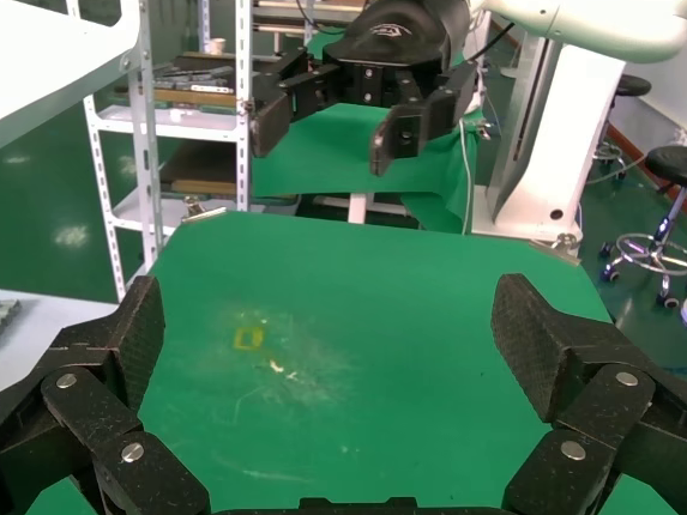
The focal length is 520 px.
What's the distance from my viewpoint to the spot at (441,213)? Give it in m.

1.479

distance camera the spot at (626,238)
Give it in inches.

97.7

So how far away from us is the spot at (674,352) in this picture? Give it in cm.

200.0

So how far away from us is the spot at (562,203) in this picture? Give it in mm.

1937

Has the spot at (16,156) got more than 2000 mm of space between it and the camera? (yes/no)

Yes.

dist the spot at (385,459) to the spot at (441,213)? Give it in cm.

107.1

